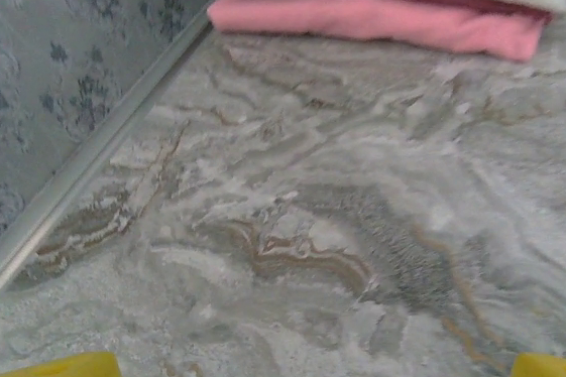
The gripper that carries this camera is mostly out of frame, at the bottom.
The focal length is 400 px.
find the forward offset of the pink shirt located at (384, 21) from the fingertips along the gripper's pointing direction
[centimetres]
Answer: about 20.5 cm
What planar nudge makes the fingers point straight at the pink shirt located at (384, 21), in centimetres?
Answer: right by 4.3 cm; up by 8.2 cm
